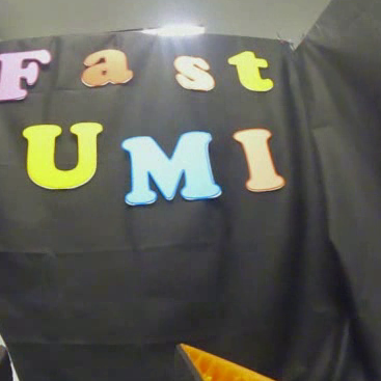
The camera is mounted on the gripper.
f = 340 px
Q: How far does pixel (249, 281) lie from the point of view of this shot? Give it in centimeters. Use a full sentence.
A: The camera is separated from pixel (249, 281) by 117.4 centimeters.
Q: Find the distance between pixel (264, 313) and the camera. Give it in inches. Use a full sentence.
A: From the viewpoint of this photo, pixel (264, 313) is 45.2 inches away.
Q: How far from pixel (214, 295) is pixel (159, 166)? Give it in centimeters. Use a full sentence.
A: As the crow flies, pixel (159, 166) to pixel (214, 295) is 58.3 centimeters.
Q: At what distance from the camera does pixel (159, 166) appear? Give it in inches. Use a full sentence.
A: The estimated depth of pixel (159, 166) from the camera is 51.1 inches.
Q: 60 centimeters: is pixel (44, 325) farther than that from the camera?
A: Yes
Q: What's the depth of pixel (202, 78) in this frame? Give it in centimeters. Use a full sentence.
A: From the lens, pixel (202, 78) is about 152.1 centimeters away.
